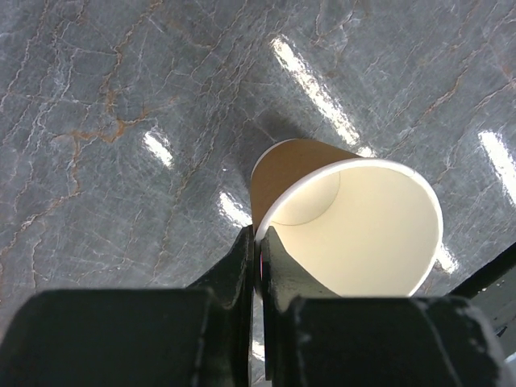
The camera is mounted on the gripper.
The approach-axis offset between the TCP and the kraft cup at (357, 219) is 0.031 m.
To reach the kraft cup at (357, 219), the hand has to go right.
